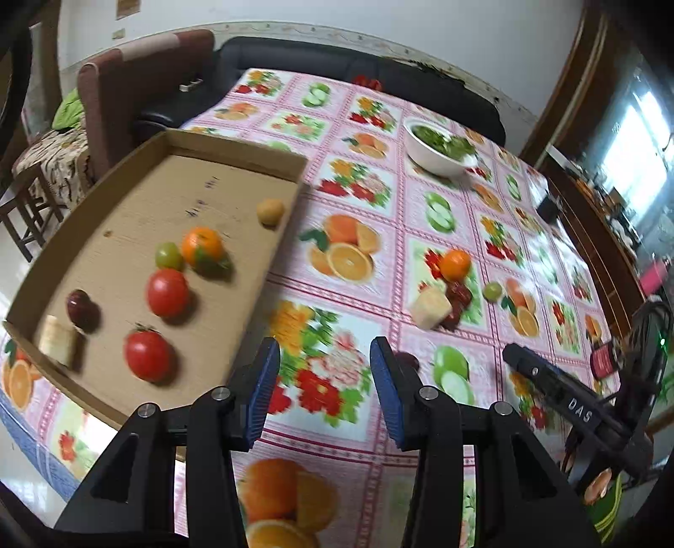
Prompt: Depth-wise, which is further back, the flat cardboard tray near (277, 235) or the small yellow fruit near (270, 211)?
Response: the small yellow fruit

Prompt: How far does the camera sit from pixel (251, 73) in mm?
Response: 428 millimetres

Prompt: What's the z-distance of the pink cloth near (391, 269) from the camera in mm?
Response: 253 millimetres

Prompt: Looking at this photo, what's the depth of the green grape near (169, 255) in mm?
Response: 178 millimetres

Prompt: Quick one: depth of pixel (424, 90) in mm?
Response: 1118 millimetres

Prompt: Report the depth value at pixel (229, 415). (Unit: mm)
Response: 68 millimetres

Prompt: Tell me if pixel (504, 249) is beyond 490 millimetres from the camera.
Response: nope

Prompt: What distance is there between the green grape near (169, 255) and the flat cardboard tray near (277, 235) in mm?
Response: 89 millimetres

